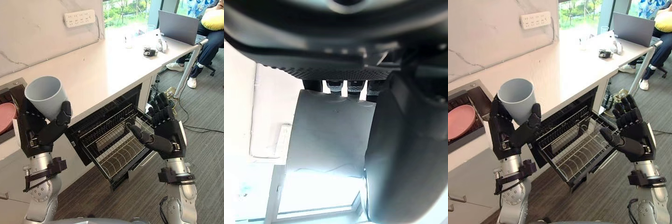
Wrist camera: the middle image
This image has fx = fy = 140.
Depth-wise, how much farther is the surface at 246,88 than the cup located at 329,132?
20.8 inches

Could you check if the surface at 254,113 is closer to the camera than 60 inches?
Yes

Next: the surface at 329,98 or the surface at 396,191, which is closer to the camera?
The surface at 396,191

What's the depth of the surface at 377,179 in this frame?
2.5 inches

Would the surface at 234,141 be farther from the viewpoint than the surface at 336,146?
Yes

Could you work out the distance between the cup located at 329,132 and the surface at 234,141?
27.1 inches

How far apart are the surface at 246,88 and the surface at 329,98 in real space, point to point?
25.6 inches

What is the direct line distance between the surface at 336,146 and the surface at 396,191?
2.1 inches

